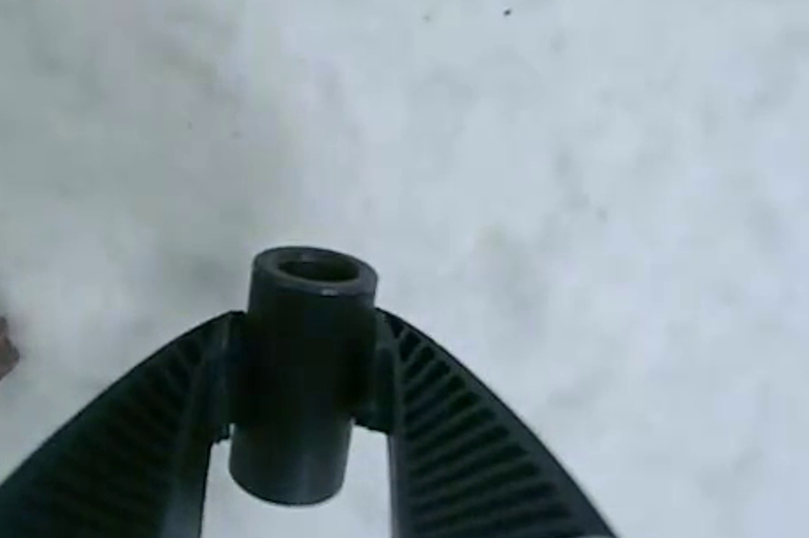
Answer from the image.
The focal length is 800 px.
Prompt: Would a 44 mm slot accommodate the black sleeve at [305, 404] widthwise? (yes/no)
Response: Yes

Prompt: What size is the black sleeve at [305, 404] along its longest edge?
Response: 39 mm

